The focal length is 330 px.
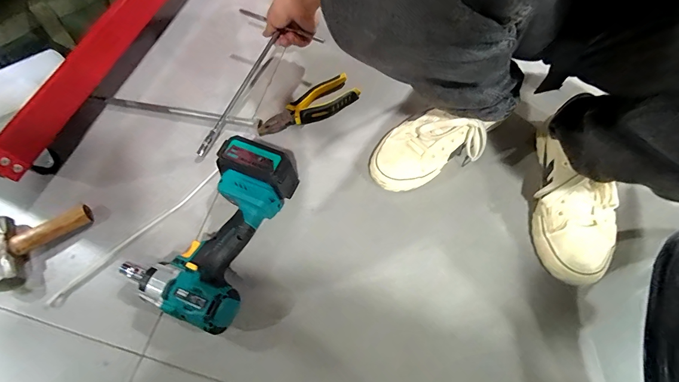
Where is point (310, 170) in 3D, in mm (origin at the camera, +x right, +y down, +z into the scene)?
(-47, -33, 540)

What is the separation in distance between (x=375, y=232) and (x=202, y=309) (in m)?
0.250

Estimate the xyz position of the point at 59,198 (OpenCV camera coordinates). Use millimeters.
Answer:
(-429, 11, 510)

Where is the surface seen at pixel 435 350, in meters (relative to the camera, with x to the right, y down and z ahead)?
(0.122, 0.203, 0.423)

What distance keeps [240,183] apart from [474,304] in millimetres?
352

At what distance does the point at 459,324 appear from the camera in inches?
17.06

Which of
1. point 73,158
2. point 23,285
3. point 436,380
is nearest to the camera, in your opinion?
point 436,380

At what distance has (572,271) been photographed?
41.7cm

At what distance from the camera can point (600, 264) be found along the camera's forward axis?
1.349ft

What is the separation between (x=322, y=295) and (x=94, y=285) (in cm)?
31.5

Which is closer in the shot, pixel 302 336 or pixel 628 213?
pixel 302 336

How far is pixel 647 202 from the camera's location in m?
0.463

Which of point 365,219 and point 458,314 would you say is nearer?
point 458,314

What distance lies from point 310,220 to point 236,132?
8.13 inches

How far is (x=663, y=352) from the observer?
0.335 meters

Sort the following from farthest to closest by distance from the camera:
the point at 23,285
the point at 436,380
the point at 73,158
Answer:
the point at 73,158
the point at 23,285
the point at 436,380

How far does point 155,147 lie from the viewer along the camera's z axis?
572mm

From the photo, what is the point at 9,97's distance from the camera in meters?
0.487

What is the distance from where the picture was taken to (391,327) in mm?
438

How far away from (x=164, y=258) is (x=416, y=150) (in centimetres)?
39.8

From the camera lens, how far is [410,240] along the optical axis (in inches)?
19.04

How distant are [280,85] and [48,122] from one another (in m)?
0.353

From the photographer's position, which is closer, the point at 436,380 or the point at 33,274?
the point at 436,380
